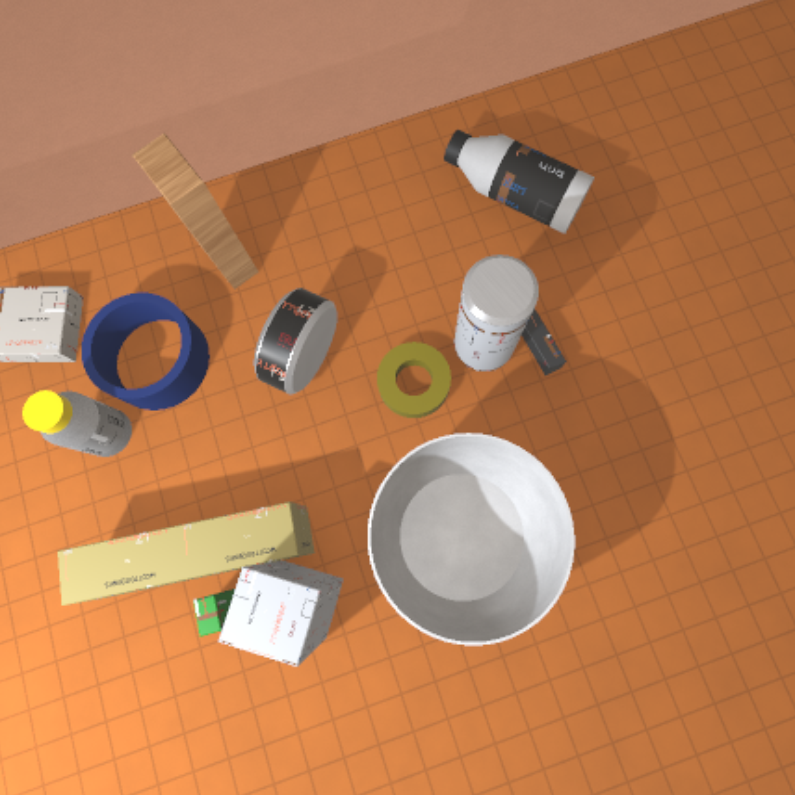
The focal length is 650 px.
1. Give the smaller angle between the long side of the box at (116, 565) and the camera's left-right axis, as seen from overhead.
12°
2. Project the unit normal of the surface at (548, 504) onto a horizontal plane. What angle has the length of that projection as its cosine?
5°
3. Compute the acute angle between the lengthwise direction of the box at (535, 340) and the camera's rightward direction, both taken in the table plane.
63°
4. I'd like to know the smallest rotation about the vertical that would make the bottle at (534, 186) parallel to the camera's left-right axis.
29°
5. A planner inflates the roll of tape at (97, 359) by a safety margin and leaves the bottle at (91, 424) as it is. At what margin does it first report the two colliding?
0.4 inches
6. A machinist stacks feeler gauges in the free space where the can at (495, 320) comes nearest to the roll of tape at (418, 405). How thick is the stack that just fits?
0.5 inches
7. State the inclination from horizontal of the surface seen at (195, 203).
90°
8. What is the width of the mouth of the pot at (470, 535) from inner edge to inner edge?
5.3 inches
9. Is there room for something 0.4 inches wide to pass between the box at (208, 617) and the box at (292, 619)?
yes
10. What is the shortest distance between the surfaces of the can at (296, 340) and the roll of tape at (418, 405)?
1.9 inches
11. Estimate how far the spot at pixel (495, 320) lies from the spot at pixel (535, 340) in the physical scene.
4.8 inches
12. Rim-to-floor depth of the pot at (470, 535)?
4.0 inches
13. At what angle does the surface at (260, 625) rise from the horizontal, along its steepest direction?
0°
